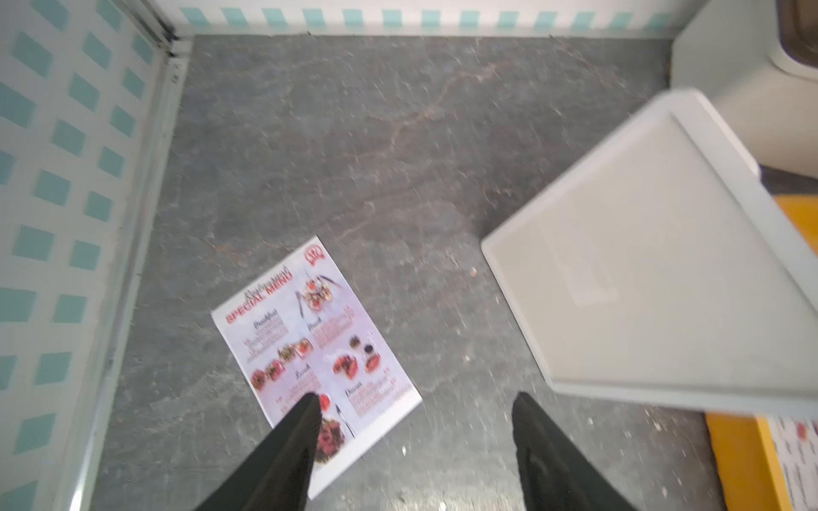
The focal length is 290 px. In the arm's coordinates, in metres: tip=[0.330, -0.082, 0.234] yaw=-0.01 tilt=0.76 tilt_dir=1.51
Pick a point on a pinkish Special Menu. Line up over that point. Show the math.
Pinkish Special Menu: pixel (296, 327)
Spot straight below the gripper: (403, 360)
Error right in the image ≈ -0.119 m
Error up in the image ≈ 0.033 m
Image right, in the arm's axes = (cos(yaw), sin(yaw)) = (cos(-0.01), sin(-0.01)) = (1.000, -0.010)
Image up, in the arm's axes = (-sin(yaw), cos(yaw)) = (0.010, 1.000)
Move = error right · image right + error up · image up = -0.119 · (1.000, -0.010) + 0.033 · (0.010, 1.000) = (-0.119, 0.034) m
Target = tip + move = (0.330, -0.082) + (-0.119, 0.034) = (0.211, -0.048) m
Distance to move = √((-0.119)² + 0.034²) = 0.124 m
Lined up before moving (within 0.02 m)? 0.124 ≥ 0.02, so no
